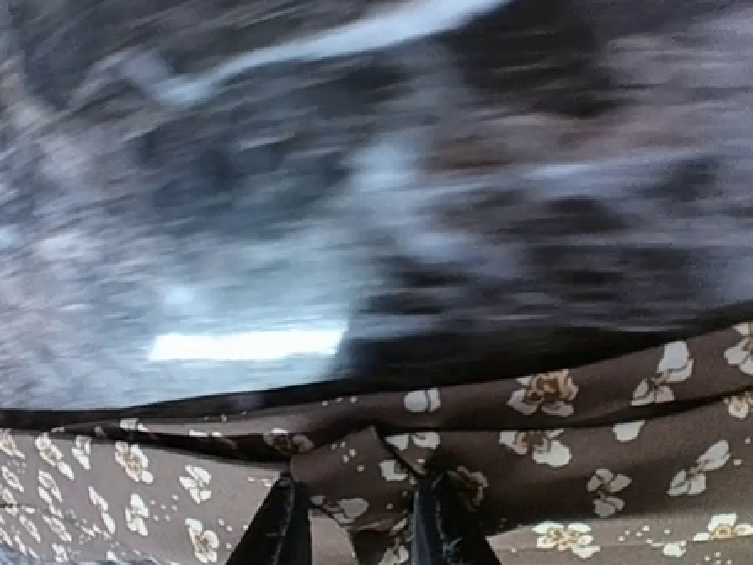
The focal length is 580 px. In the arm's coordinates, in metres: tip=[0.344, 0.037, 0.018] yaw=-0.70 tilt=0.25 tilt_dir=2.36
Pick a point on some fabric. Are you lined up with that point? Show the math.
Fabric: at (748, 447)
Spot straight below the gripper: (362, 501)
Error right in the picture ~ 0.062 m
Error up in the picture ~ 0.023 m
Picture right, in the arm's axes = (cos(yaw), sin(yaw)) = (cos(-0.70), sin(-0.70)) = (0.765, -0.644)
Picture up, in the arm's axes = (-sin(yaw), cos(yaw)) = (0.644, 0.765)
Move = error right * picture right + error up * picture up = 0.062 * (0.765, -0.644) + 0.023 * (0.644, 0.765) = (0.062, -0.022) m
Target = tip + move = (0.344, 0.037) + (0.062, -0.022) = (0.406, 0.015) m
Distance to move = sqrt(0.062**2 + (-0.022)**2) = 0.066 m
Lined up (within 0.02 m)? 0.066 >= 0.02, so no
